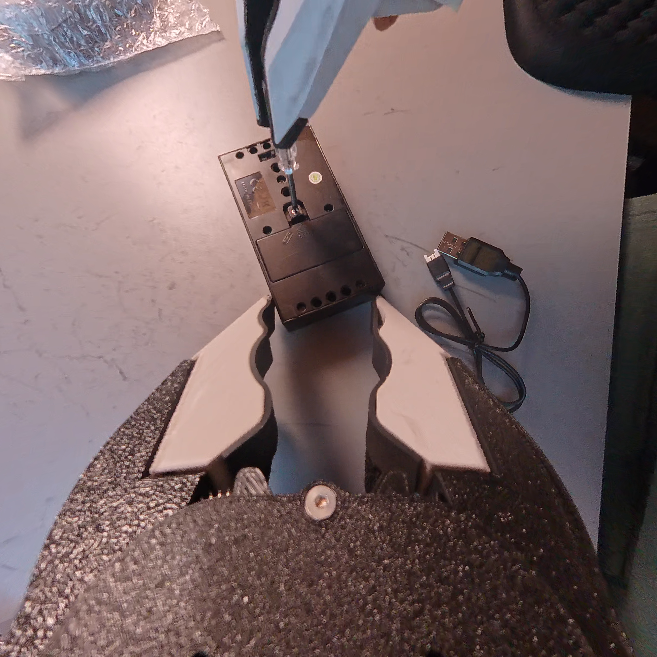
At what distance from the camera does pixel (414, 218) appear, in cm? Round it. Roughly 17 centimetres.
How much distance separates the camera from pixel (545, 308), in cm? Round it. Around 16 centimetres.
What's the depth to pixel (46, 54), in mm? About 172 millimetres.
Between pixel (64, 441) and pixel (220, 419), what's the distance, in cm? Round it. Somewhere around 14 centimetres.
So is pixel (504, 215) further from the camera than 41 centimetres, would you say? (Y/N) N.
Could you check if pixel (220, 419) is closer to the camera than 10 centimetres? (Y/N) Y.
